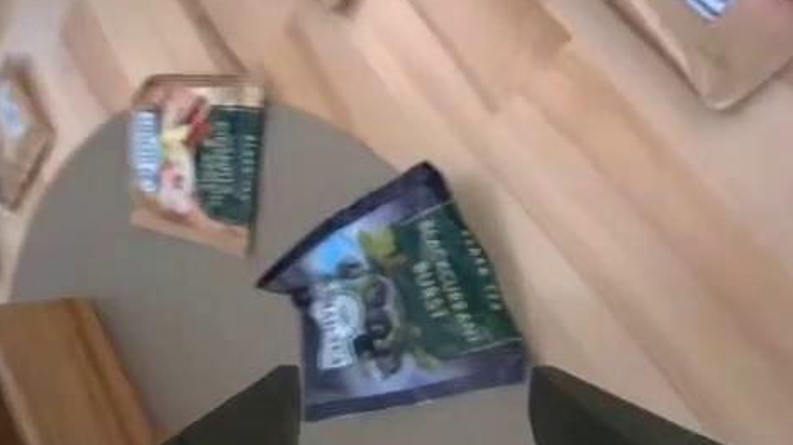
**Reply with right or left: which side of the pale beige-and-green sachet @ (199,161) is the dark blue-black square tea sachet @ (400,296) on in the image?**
right

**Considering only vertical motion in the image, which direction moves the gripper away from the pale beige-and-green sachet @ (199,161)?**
down

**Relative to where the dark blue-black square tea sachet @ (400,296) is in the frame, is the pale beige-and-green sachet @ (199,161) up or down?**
up

